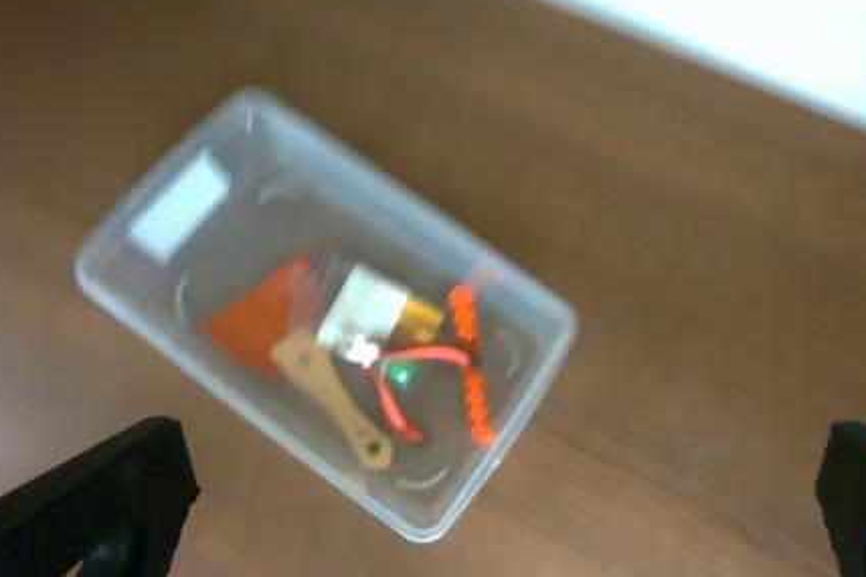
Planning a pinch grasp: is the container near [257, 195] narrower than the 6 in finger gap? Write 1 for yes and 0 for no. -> 0
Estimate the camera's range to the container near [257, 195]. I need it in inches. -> Close to 22.7 in.
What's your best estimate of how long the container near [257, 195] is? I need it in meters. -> 0.338 m.
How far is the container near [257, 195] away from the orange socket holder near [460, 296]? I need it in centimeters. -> I'd say 20.1 cm.
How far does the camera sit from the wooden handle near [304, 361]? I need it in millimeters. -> About 521 mm from the camera.
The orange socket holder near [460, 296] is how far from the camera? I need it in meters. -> 0.542 m or so.
